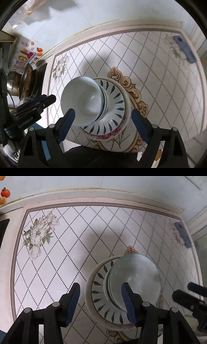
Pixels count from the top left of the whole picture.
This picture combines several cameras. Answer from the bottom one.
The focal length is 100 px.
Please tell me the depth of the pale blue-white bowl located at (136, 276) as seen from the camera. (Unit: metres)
0.190 m.
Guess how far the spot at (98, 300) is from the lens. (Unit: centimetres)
23.0 cm.
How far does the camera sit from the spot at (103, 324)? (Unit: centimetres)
21.1 cm.
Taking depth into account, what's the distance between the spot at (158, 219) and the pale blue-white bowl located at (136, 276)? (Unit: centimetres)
36.9 cm.
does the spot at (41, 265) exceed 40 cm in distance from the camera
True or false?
False.
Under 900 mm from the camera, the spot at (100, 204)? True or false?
True.
